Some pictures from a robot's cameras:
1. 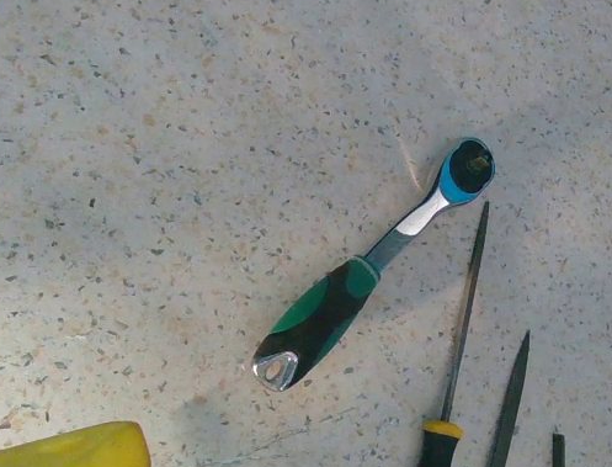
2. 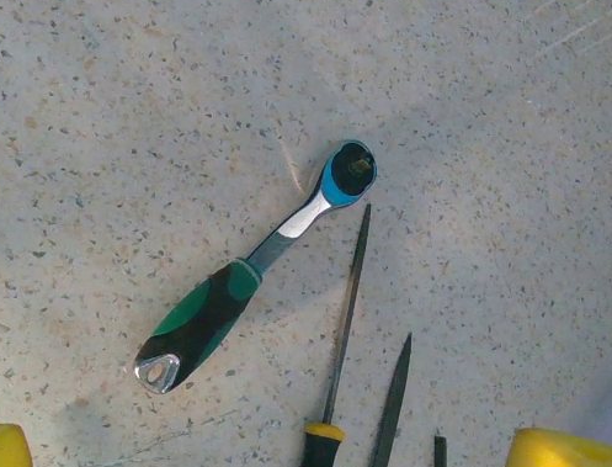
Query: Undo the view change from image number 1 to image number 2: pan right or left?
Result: left
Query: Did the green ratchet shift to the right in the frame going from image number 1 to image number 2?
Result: no
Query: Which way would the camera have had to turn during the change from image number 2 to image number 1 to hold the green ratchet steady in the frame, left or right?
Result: right
